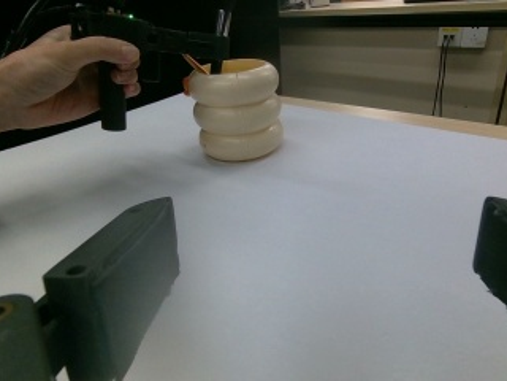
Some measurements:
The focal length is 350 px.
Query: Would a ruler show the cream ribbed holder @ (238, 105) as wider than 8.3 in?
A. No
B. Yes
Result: A. No
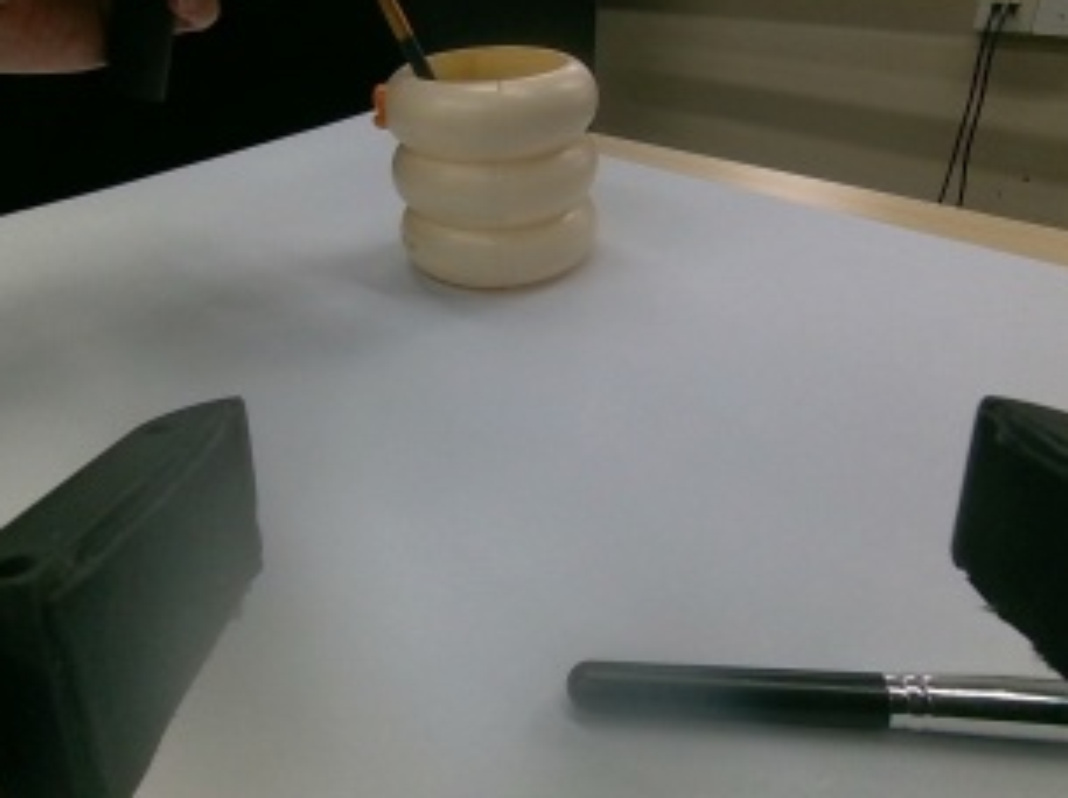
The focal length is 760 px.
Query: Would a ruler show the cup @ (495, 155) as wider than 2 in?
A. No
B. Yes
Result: B. Yes
